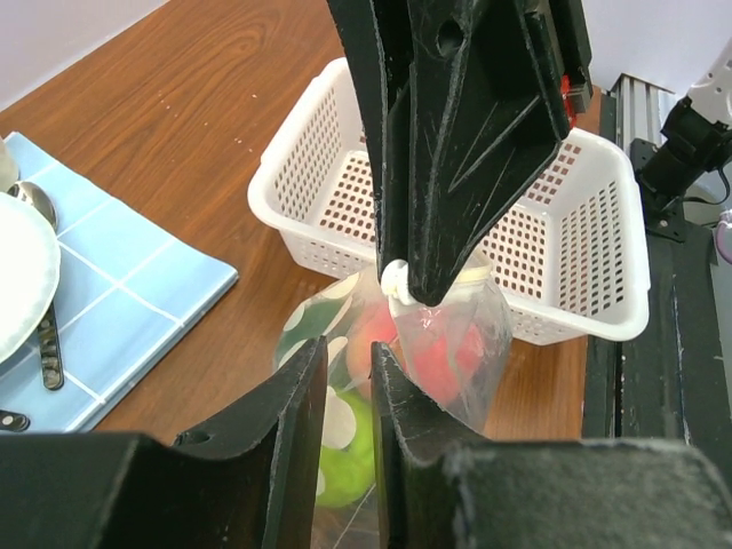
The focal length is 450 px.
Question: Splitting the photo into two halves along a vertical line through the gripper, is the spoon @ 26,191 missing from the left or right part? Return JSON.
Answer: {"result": "right"}

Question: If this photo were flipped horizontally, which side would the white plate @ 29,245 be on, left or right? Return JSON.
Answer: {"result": "right"}

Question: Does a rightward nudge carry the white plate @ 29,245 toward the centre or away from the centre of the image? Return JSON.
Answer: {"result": "toward the centre"}

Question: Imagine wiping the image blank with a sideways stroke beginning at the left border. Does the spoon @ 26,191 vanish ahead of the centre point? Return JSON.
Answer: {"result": "yes"}

